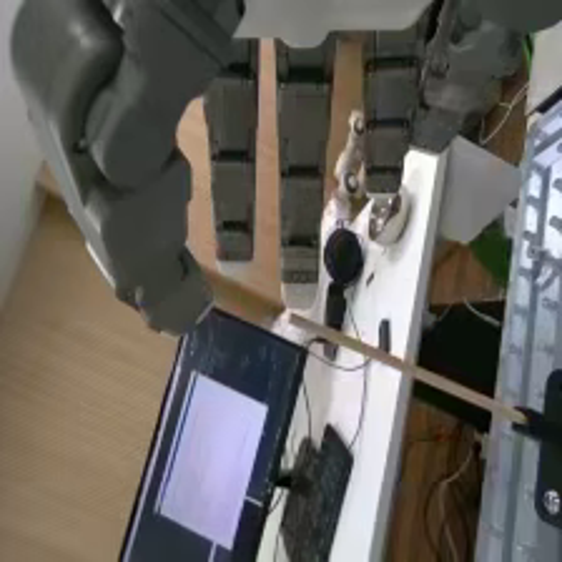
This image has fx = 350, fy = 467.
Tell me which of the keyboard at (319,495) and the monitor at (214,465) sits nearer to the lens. keyboard
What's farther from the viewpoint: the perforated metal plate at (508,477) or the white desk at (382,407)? white desk
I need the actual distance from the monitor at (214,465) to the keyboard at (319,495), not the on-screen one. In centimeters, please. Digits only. 29.0
